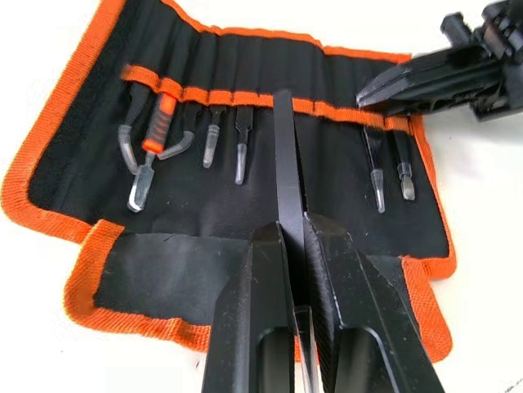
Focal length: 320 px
Could you estimate the x, y, z coordinates of the orange strip relative to the camera? I'd like them in cm, and the axes are x forward, y left, z up.
(13.0, -7.1, -5.6)
position of the tool roll wrt camera, x forward, y left, z up, units cm?
(13.2, 4.4, -3.0)
